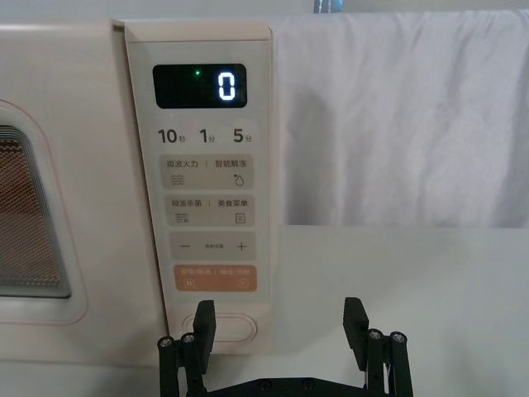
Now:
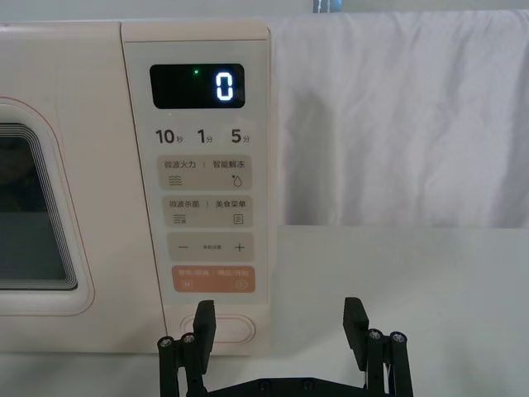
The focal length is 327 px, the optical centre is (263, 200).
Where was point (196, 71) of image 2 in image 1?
[198, 71]
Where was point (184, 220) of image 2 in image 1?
[187, 219]
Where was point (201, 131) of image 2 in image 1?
[203, 131]
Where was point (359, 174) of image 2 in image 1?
[360, 174]
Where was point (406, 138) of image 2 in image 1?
[407, 138]
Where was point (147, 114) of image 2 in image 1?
[150, 114]
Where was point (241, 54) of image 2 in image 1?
[243, 54]
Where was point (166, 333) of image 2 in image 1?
[167, 333]
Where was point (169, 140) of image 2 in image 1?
[172, 139]
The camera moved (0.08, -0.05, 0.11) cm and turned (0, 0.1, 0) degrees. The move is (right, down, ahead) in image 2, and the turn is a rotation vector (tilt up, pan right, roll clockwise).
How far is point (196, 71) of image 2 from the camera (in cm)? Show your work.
Same point in image 1: (198, 71)
Lens distortion: small
With the camera's turn undone = (198, 71) rotated by (0, -0.1, 0) degrees = (197, 71)
Parallax in x = 197 - 196 = 1 px, too small to triangulate
Estimated depth ~ 17.8 cm
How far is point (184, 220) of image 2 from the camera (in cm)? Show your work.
Same point in image 1: (187, 219)
Lens distortion: small
With the camera's turn undone = (187, 219) rotated by (0, -0.1, 0) degrees = (186, 219)
Parallax in x = 186 - 184 = 2 px, too small to triangulate
Estimated depth ~ 21.4 cm
